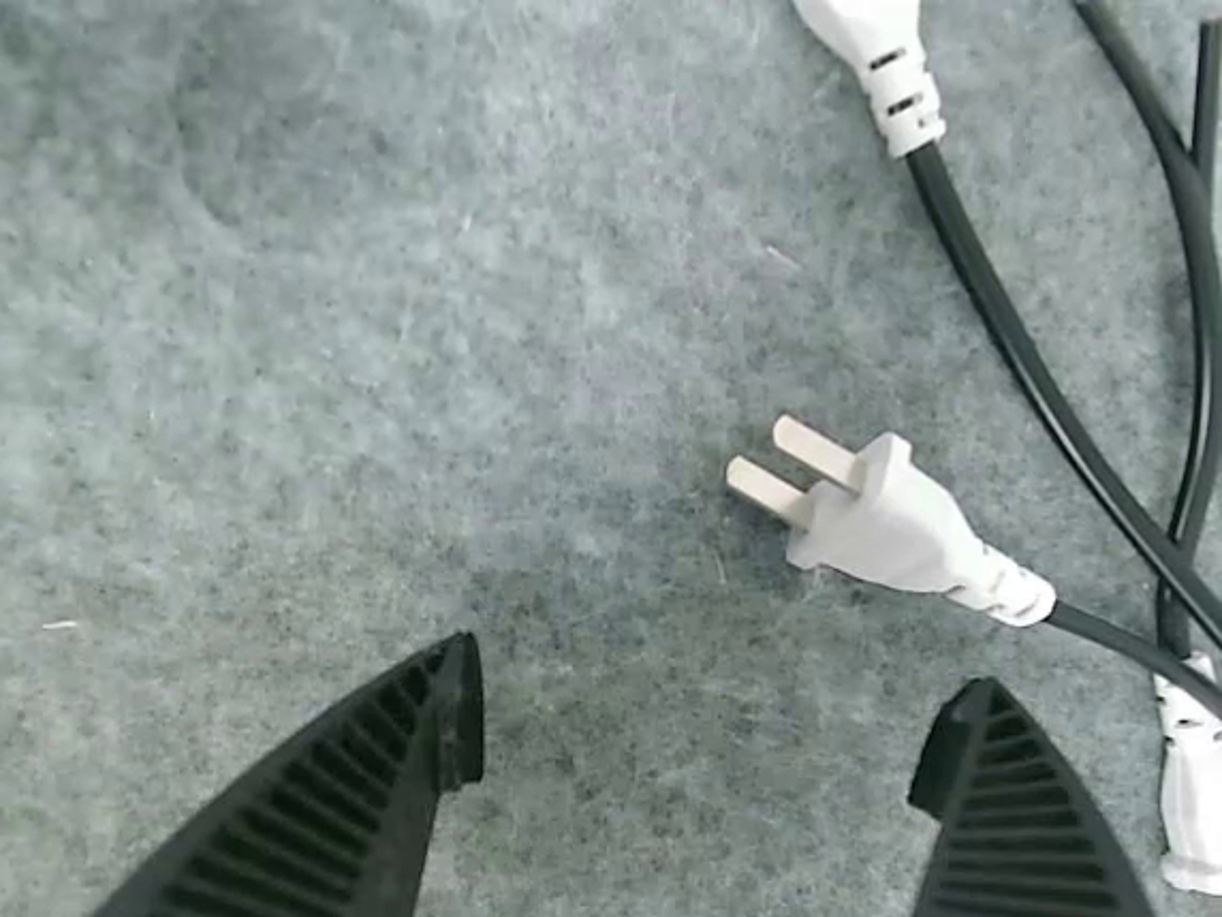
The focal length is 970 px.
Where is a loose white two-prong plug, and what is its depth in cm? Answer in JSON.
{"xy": [885, 520], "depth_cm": 13.8}
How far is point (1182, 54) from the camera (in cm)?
16.9
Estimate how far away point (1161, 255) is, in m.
0.168
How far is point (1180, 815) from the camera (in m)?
0.166
